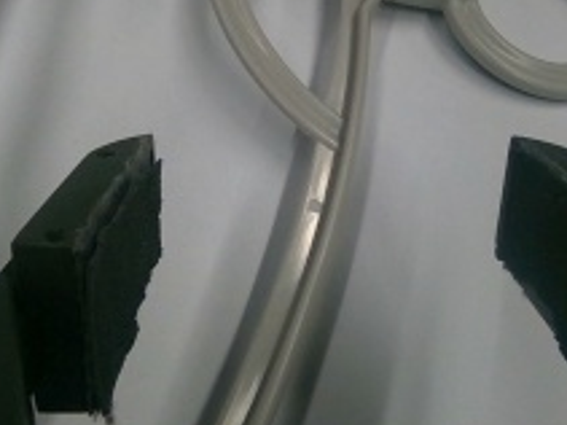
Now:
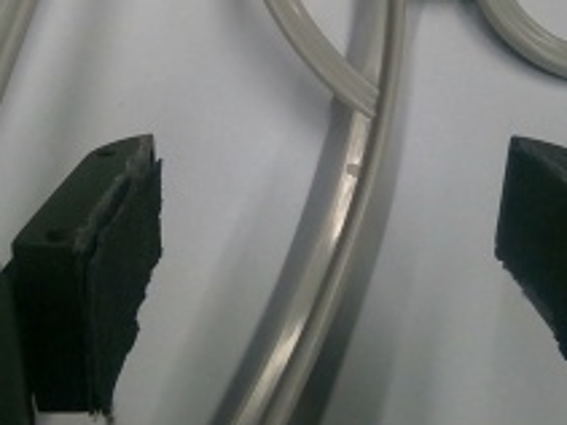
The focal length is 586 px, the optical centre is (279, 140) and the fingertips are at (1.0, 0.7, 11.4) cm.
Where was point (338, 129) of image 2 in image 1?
[301, 162]
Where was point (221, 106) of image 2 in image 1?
[181, 141]
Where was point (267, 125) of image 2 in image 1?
[230, 159]
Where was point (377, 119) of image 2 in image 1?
[340, 150]
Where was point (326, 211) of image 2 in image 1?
[289, 247]
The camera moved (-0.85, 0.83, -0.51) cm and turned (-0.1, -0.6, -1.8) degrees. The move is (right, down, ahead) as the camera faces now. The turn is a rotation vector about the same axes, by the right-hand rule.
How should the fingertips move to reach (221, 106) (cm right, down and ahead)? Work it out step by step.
Same point in image 1: (181, 141)
Lens distortion: small
With the camera's turn undone = (181, 141) rotated by (0.1, 0.6, 1.8) degrees = (187, 137)
Shift in x = 187 − 221 = -34 px
Pixels from centre = 187 − 279 = -92 px
Depth = (focal length × move right − pixels from centre × move ahead) ÷ shift = (586 × (-0.85) − (-92) × (-0.51)) ÷ (-34) = (-498.1 − 46.92) ÷ (-34) = -545.02 ÷ (-34) = 16.0 cm
Right of the camera = (x − centre x) × depth ÷ focal length = (221 − 279) × 16.0 ÷ 586 = -1.6 cm
Down from the camera = (y − centre y) × depth ÷ focal length = (106 − 140) × 16.0 ÷ 586 = -0.9 cm
Offset = (right, down, depth) − fingertips = (-1.6, -0.9, 16.0) − (1.0, 0.7, 11.4) = (-2.6, -1.6, 4.6) cm
Between the fingers? no
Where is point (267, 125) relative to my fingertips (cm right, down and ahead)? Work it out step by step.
Same point in image 1: (230, 159)
Lens distortion: small
With the camera's turn undone = (230, 159) rotated by (0.1, 0.6, 1.8) degrees = (236, 157)
Shift in y = 157 − 125 = 32 px
Pixels from centre = 157 − 140 = 17 px
Depth = (focal length × move down − pixels from centre × move ahead) ÷ shift = (586 × 0.83 − 17 × (-0.51)) ÷ 32 = (486.38 − (-8.67)) ÷ 32 = 495.05 ÷ 32 = 15.5 cm
Right of the camera = (x − centre x) × depth ÷ focal length = (267 − 279) × 15.5 ÷ 586 = -0.3 cm
Down from the camera = (y − centre y) × depth ÷ focal length = (125 − 140) × 15.5 ÷ 586 = -0.4 cm
Offset = (right, down, depth) − fingertips = (-0.3, -0.4, 15.5) − (1.0, 0.7, 11.4) = (-1.3, -1.1, 4.1) cm
Between the fingers? no
